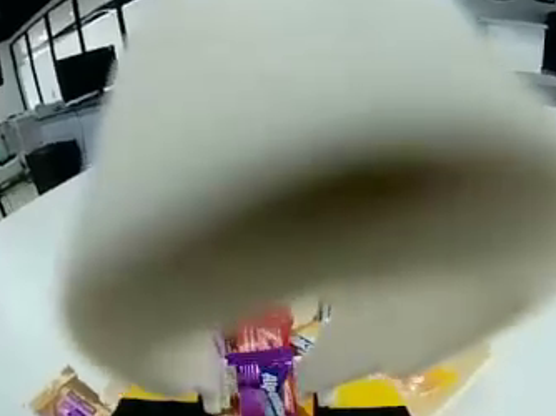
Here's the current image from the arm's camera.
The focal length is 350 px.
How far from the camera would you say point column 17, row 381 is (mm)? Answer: Around 186 mm.
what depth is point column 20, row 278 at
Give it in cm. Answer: About 31.1 cm.
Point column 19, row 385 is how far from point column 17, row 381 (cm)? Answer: About 0.4 cm.
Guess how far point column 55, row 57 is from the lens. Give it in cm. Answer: The depth is 416.3 cm.
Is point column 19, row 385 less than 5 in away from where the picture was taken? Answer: nope
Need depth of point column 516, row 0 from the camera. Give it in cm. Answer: 161.6 cm, roughly.
